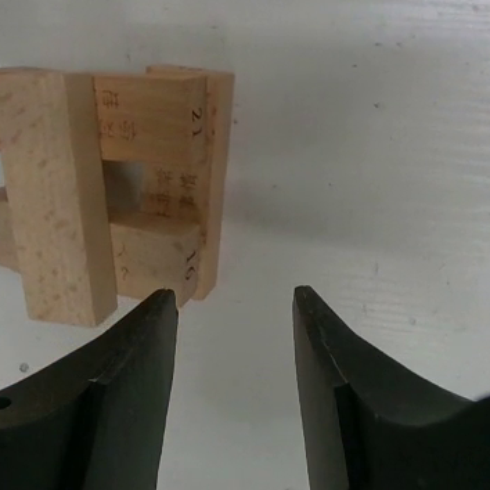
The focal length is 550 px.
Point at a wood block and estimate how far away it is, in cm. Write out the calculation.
Location: (43, 107)
Edge pixels: (38, 70), (70, 323)
Apparent size = sqrt((70 - 38)^2 + (323 - 70)^2) = 255 px
Physical size: about 7.4 cm
Depth = focal length * physical size / apparent size = 550 * 7.4 / 255 = 16.0 cm
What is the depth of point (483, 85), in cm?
15.4
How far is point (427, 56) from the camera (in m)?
0.16
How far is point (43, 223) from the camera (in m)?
0.16
